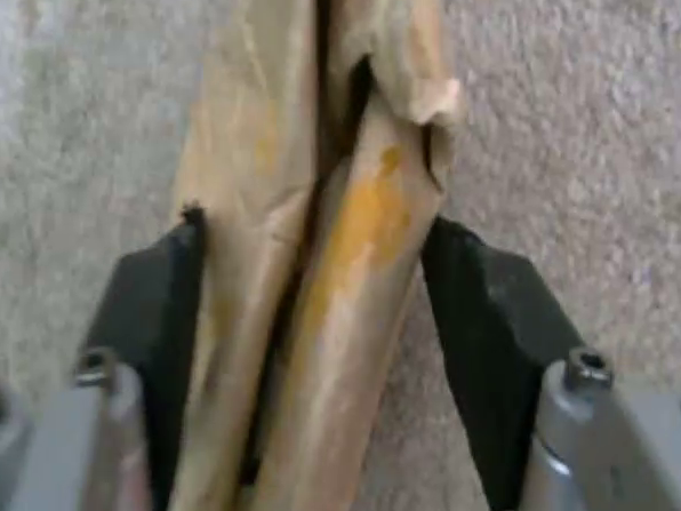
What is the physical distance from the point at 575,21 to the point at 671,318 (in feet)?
0.184

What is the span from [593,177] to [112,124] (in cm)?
11.6

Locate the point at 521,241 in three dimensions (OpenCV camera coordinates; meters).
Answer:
(0.042, -0.002, 0.136)

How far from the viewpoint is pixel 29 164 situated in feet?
0.429

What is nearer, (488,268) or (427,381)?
(488,268)

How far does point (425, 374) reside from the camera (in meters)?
0.133

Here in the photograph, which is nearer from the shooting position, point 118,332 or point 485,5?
point 118,332

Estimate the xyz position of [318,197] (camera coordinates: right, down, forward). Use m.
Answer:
(-0.005, -0.009, 0.119)

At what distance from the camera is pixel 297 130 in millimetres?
110

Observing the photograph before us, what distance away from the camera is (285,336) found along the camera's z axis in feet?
0.392

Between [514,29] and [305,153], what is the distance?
6.2 cm

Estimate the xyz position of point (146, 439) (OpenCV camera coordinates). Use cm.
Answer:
(-3.0, 2.1, 8.2)

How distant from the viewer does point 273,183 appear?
4.40 inches

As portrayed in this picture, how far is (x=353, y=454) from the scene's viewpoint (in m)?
0.112

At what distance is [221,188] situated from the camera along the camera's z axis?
0.119 metres

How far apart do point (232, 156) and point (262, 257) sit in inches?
0.74

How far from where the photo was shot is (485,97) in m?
0.138

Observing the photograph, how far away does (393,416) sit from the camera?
131mm

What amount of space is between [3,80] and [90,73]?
0.91 inches
